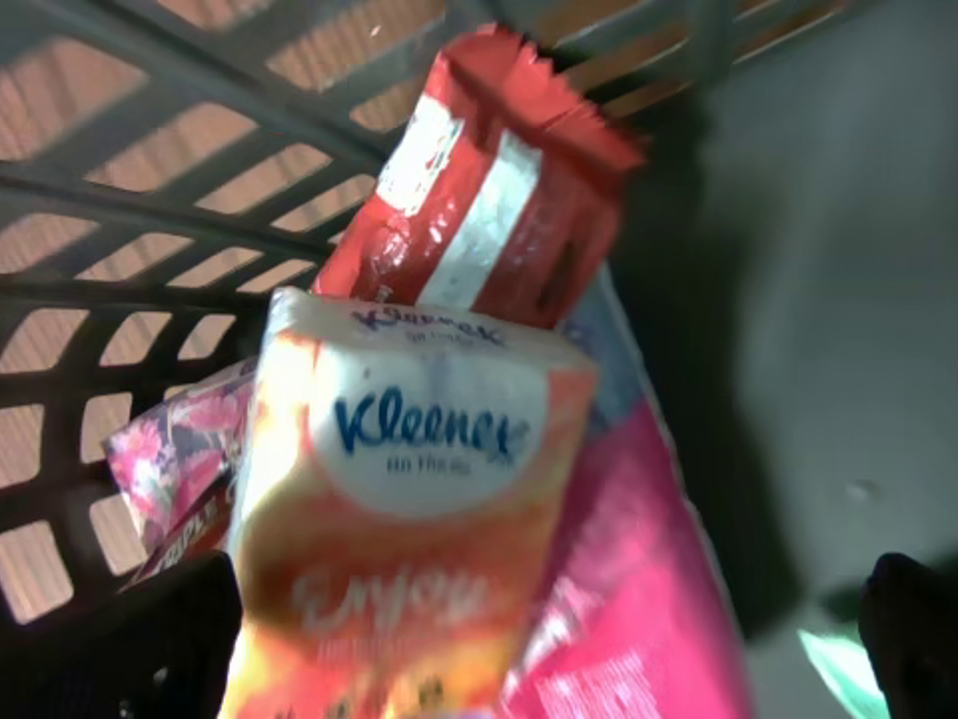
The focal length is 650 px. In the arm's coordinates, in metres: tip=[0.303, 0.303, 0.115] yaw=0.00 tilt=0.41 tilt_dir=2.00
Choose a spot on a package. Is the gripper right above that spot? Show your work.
Package: pixel (424, 402)
Where the gripper would land: (556, 546)
Error right in the image ≈ -0.016 m
Error up in the image ≈ 0.028 m
Image right, in the arm's axes = (cos(yaw), sin(yaw)) = (cos(0.00), sin(0.00)) = (1.000, 0.000)
Image up, in the arm's axes = (-sin(yaw), cos(yaw)) = (0.000, 1.000)
Move = error right · image right + error up · image up = -0.016 · (1.000, 0.000) + 0.028 · (0.000, 1.000) = (-0.016, 0.028) m
Target = tip + move = (0.303, 0.303) + (-0.016, 0.028) = (0.287, 0.331) m
Length of the move = √((-0.016)² + 0.028²) = 0.032 m
Lined up (within 0.02 m)? 0.032 ≥ 0.02, so no
